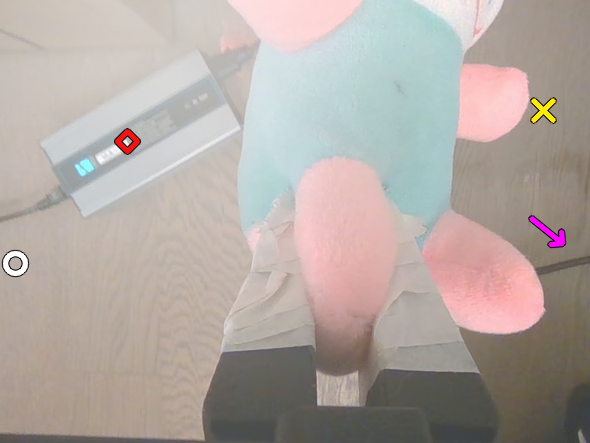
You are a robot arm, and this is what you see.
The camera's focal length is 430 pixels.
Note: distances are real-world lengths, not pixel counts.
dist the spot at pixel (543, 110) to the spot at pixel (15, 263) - 28.3 inches
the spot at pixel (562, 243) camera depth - 21.9 inches
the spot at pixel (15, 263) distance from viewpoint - 23.0 inches
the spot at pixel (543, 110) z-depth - 21.1 inches
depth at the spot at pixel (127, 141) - 19.8 inches
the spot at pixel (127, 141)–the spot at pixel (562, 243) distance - 21.8 inches
